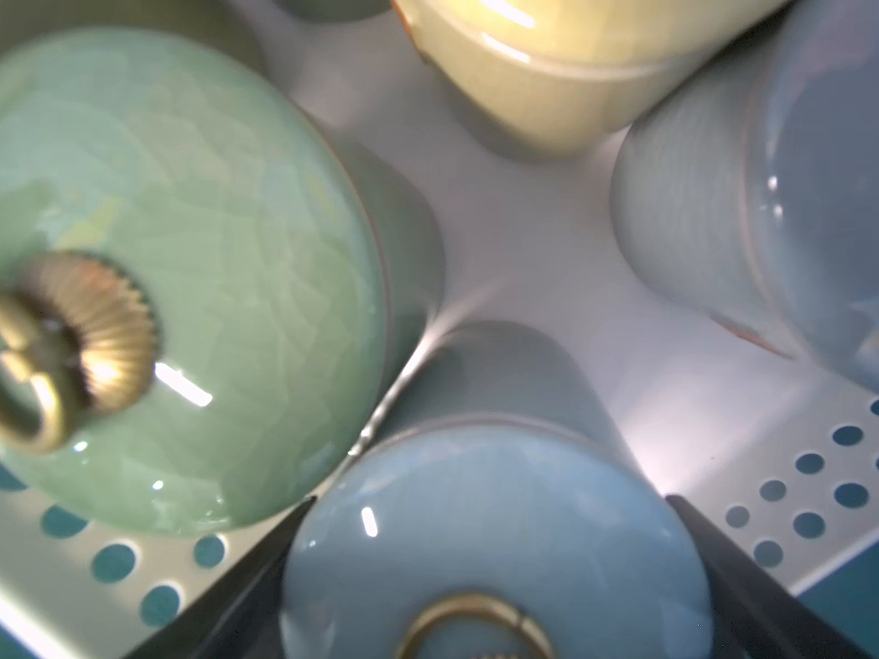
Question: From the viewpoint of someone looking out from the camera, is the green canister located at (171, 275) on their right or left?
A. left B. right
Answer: A

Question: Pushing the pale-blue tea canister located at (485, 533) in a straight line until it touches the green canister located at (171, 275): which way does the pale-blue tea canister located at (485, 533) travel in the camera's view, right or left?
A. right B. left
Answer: B

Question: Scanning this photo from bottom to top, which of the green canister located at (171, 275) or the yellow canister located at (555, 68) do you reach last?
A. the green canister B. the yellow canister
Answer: B

